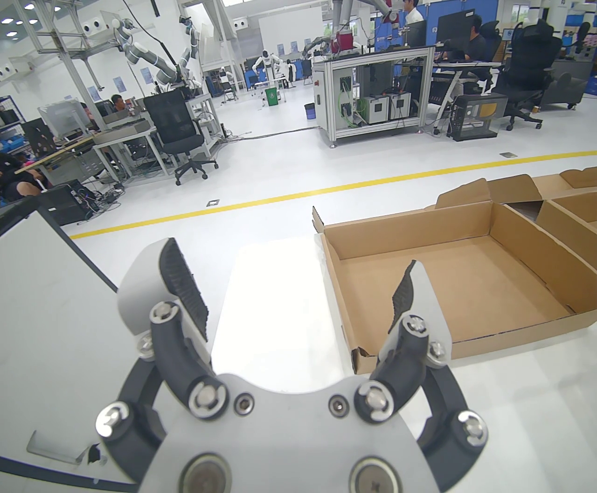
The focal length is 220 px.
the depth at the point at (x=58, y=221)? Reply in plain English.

2.65 m from the camera.

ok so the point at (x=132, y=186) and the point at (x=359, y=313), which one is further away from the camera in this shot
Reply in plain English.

That's the point at (x=132, y=186).

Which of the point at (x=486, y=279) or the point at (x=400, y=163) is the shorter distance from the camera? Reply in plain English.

The point at (x=486, y=279) is in front.

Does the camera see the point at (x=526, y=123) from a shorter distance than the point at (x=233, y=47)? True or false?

true

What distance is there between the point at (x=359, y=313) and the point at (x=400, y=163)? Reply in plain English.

2.47 m or so.

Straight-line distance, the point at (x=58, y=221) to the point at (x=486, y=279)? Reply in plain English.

The distance is about 4.02 m.

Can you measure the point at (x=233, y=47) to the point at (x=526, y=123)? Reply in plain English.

6.87 m

